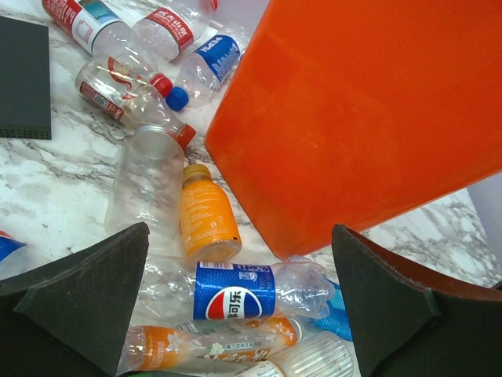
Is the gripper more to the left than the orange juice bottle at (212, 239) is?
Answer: no
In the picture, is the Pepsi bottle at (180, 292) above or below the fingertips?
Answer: below
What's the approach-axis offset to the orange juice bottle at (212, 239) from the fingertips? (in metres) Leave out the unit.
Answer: 0.086
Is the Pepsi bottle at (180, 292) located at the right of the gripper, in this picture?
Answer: no
